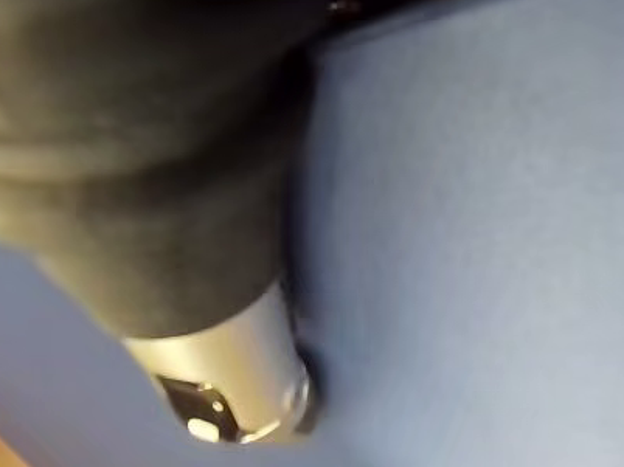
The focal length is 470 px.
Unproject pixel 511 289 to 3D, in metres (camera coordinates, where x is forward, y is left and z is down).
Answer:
(0.068, -0.030, 0.008)

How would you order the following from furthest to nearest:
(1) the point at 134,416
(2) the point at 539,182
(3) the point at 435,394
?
(1) the point at 134,416 → (3) the point at 435,394 → (2) the point at 539,182

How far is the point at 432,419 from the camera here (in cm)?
8.8

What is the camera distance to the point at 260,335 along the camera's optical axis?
8.7cm

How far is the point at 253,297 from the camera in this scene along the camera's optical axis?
8.4cm

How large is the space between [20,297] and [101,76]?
3.90 inches

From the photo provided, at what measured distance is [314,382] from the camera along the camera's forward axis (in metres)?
0.099

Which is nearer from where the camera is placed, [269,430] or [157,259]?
[157,259]

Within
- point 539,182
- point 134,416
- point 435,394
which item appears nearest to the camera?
point 539,182

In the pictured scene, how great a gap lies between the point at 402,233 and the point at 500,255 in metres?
0.015

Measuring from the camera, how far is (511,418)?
0.079 metres

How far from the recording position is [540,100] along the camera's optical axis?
5.4 cm

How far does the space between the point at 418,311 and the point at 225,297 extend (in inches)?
1.30

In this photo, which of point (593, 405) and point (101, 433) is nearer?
point (593, 405)

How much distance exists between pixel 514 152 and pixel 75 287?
69mm

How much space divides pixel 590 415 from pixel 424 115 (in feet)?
0.180

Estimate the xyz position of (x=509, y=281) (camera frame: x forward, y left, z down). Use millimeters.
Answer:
(67, -29, 7)

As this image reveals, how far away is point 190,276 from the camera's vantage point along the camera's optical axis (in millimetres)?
78

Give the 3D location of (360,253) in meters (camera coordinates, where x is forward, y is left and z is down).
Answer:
(0.078, -0.008, 0.003)

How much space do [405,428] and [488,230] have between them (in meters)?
0.049

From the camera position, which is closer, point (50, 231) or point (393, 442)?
point (50, 231)

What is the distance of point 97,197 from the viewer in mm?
67

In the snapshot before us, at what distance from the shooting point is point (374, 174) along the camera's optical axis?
0.229 ft
